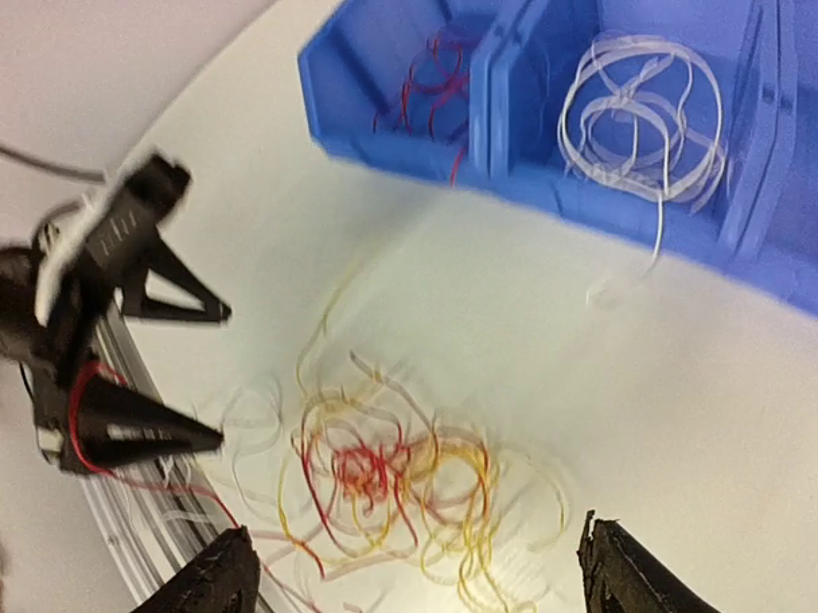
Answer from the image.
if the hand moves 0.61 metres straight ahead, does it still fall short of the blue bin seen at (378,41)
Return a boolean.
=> false
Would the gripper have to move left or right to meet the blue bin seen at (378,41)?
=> left
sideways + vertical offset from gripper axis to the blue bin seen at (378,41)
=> 0.031 metres to the left and 0.148 metres up
